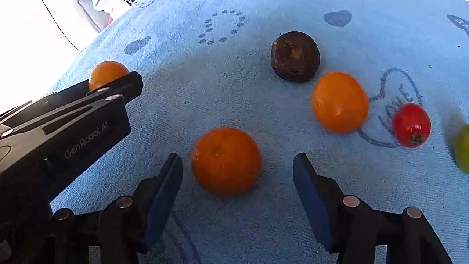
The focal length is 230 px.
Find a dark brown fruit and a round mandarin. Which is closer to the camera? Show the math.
Dark brown fruit: at (295, 62), depth ≈ 16.4 cm
Round mandarin: at (226, 161), depth ≈ 11.1 cm
Depths: 11.1 < 16.4
Closer: round mandarin
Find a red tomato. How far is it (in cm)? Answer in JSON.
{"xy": [411, 125], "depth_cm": 10.9}
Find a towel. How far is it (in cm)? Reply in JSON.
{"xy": [275, 246], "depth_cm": 10.4}
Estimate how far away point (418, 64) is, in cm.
16.0
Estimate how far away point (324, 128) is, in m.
0.14
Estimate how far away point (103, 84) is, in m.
0.15
